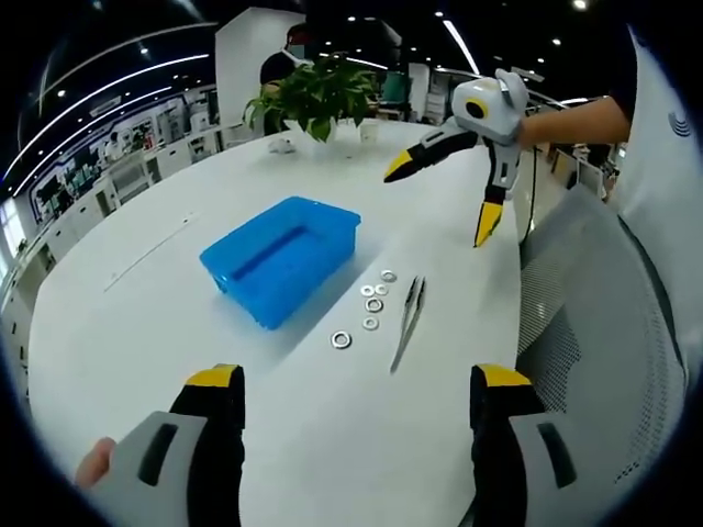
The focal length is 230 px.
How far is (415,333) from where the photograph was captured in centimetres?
22.0

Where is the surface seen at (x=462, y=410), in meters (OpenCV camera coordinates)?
(0.093, 0.125, 0.155)

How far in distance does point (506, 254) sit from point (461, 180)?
32.2 cm

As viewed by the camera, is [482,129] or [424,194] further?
[424,194]

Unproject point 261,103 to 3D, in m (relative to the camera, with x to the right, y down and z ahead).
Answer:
(-0.271, -0.466, 0.515)

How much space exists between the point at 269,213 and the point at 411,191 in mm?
308

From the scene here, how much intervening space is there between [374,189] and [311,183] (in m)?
0.145

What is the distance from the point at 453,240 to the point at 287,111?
1.775 ft

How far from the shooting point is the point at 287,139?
2.345 ft

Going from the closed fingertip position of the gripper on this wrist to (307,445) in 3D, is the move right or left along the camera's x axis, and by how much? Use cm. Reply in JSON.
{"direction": "left", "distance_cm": 4.1}

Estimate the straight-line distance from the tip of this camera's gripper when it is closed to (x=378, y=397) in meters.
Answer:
0.078

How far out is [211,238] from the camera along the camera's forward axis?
0.343m

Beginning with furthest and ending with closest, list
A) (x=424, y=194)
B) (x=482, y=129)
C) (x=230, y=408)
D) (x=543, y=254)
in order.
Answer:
(x=424, y=194) → (x=543, y=254) → (x=482, y=129) → (x=230, y=408)

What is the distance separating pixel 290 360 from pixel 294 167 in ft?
1.834

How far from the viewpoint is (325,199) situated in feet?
1.444

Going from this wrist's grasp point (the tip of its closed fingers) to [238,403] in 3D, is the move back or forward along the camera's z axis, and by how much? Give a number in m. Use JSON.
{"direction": "back", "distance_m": 0.036}

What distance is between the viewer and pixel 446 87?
15.127ft

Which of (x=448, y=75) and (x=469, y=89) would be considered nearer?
(x=469, y=89)

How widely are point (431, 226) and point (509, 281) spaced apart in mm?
157

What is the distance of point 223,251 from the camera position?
0.827ft

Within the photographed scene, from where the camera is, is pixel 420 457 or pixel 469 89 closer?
pixel 420 457

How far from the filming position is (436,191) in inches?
18.98

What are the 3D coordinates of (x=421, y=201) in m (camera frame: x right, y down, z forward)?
(0.132, -0.126, 0.440)

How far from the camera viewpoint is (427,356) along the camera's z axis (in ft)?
0.653

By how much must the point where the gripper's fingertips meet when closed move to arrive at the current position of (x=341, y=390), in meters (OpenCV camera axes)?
(-0.015, 0.048, 0.060)

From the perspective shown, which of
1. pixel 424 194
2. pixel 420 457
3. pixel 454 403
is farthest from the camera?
pixel 424 194

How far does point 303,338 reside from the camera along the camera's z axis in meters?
0.214
